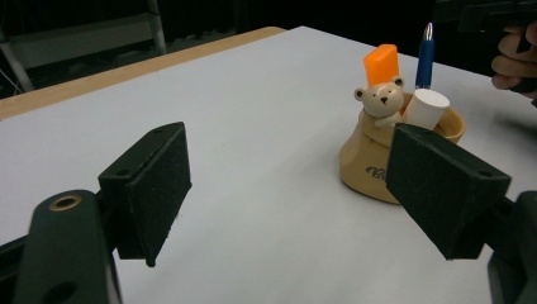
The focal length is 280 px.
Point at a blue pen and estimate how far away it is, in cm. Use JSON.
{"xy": [423, 72], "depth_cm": 23.4}
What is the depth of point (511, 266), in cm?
6.6
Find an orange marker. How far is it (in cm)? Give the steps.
Location: (381, 63)
Endpoints: (364, 67), (397, 61)
Size in pixels = sqrt((397 - 364)^2 + (67 - 61)^2) = 34 px
True size: about 2.4 cm
Distance from the camera = focal length * true size / size in pixels = 280 * 2.4 / 34 = 19.8 cm
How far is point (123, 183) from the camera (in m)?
0.068
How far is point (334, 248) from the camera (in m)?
0.207
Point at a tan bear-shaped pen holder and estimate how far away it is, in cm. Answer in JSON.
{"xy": [364, 152], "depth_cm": 22.8}
